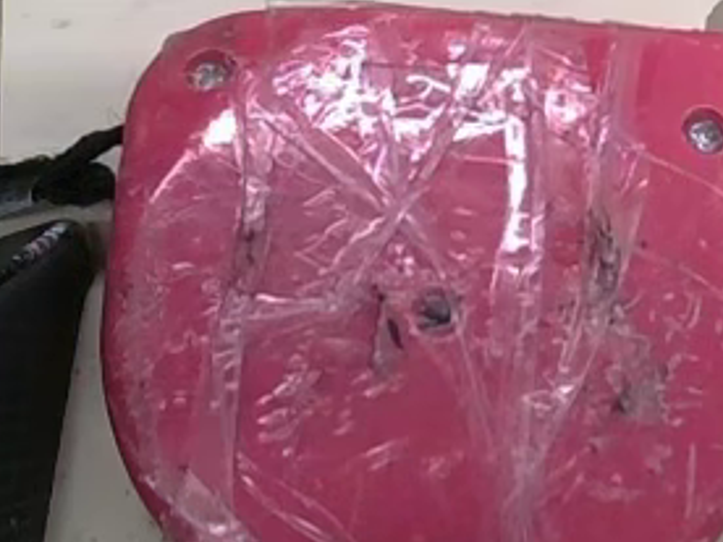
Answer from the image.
* **measured depth of the spot at 616,77 (cm):** 9.2
* **camera-to-tape measure at 433,320 distance (cm):** 8.3
* **depth reading for the spot at 556,284 (cm):** 8.5
* **the spot at 389,475 camera distance (cm):** 8.0
* **direct distance the spot at 622,200–the tape measure at 433,320 (cm):** 2.0
* **est. distance the spot at 616,77 to the spot at 556,284 (cm):** 2.1
* **range the spot at 72,517 to the spot at 580,72 (cm):** 6.0
